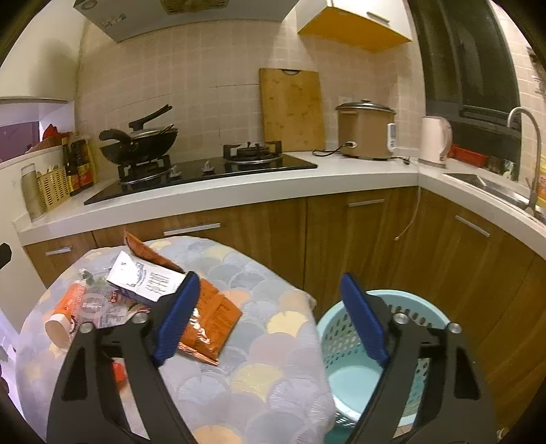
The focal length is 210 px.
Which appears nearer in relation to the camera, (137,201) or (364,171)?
(137,201)

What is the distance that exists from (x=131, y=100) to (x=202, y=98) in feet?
1.223

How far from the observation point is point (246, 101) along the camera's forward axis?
89.4 centimetres

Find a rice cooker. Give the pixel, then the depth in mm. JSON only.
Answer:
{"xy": [365, 133], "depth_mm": 724}

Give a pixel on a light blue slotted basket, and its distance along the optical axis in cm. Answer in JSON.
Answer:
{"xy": [355, 382], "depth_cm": 37.2}

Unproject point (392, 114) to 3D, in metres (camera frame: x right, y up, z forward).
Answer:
(0.497, 0.440, 0.680)

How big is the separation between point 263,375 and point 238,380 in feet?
0.097

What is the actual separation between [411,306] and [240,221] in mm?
433

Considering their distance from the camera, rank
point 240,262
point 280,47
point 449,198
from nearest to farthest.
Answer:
point 240,262, point 449,198, point 280,47

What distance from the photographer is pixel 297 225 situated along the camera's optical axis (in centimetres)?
56.6

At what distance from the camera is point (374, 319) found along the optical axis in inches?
2.87

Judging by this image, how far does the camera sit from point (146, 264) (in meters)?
0.252

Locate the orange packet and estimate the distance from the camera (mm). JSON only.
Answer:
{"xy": [212, 321], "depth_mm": 230}

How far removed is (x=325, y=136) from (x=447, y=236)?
798 millimetres

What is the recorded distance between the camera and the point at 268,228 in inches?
21.48

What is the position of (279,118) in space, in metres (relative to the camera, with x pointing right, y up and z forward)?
(0.036, 0.494, 0.923)

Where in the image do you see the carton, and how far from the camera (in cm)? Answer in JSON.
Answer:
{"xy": [147, 277], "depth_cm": 24.4}

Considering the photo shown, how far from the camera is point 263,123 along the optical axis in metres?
0.914

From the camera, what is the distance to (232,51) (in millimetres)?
767

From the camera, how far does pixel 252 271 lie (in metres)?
0.361
